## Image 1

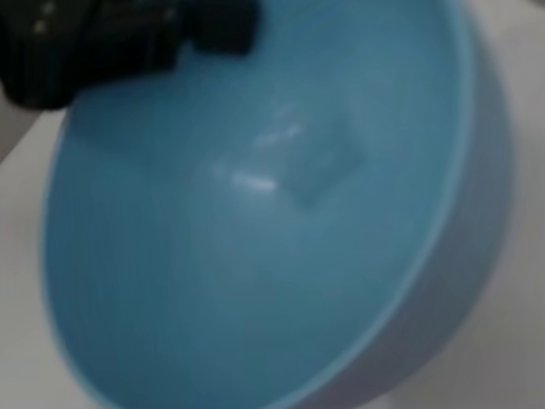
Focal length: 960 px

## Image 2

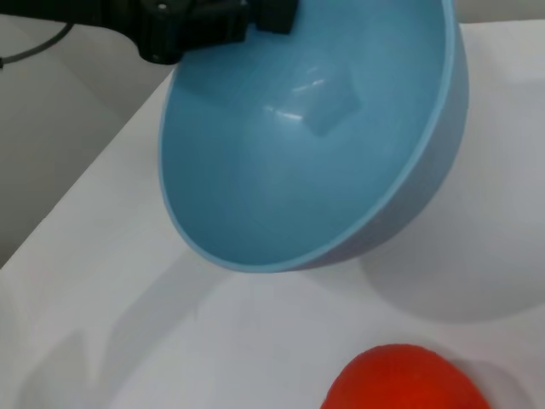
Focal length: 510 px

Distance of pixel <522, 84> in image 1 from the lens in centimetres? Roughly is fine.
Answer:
Around 44 cm.
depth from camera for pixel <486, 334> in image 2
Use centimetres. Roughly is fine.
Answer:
Around 27 cm.
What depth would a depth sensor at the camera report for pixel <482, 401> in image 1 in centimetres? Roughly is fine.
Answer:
Around 35 cm.
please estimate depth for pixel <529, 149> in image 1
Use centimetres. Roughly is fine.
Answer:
Around 41 cm.
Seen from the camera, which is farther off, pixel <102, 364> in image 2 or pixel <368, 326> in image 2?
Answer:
Pixel <102, 364> in image 2.
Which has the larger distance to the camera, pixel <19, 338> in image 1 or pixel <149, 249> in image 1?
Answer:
Pixel <19, 338> in image 1.
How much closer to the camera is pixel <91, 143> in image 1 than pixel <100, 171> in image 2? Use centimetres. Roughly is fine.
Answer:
24 cm.
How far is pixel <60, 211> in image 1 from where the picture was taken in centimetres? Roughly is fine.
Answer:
Around 35 cm.
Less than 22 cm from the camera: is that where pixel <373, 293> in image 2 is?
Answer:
No.
